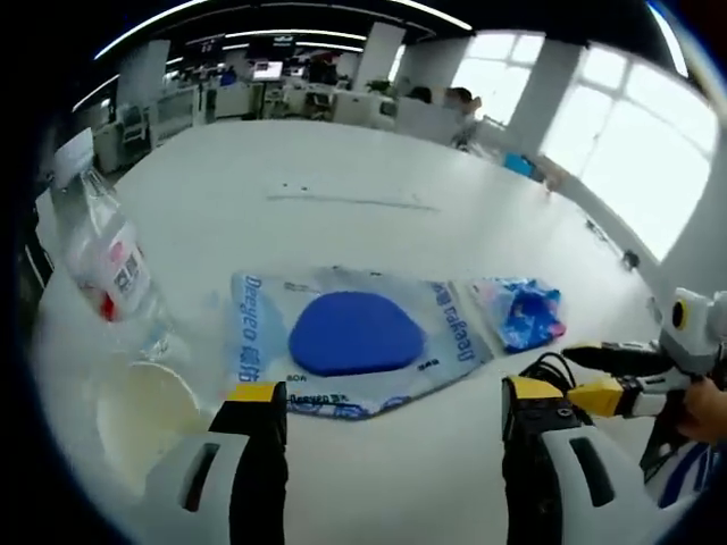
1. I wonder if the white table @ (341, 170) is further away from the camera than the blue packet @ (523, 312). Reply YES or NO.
YES
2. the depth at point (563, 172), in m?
It's about 1.752 metres away.
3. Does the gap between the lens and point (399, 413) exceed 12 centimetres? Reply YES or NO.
YES
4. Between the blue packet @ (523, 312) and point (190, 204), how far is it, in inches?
Just about 19.1 inches.
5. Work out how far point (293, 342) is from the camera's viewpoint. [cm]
About 16.7 centimetres.
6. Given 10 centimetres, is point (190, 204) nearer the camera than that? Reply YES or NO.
NO
